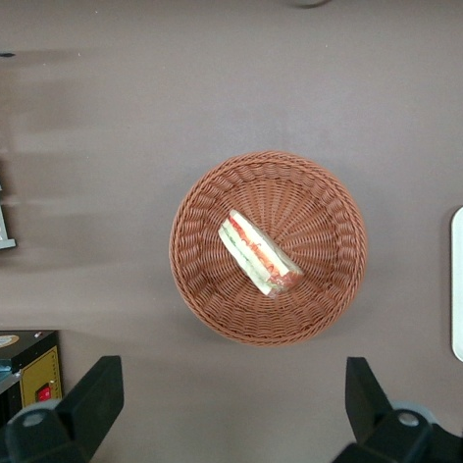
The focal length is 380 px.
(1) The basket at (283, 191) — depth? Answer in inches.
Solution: 23.3 in
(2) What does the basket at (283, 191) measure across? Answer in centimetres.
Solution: 29.0 cm
